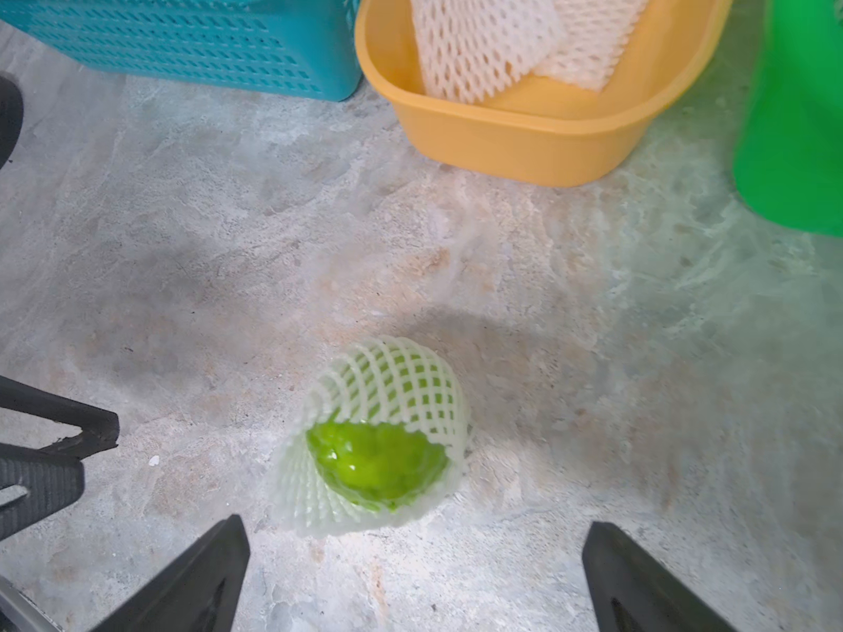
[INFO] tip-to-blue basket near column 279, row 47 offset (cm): left by 7.9, then up by 13.5, then forward by 18.8
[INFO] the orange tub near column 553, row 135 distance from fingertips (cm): 15.7
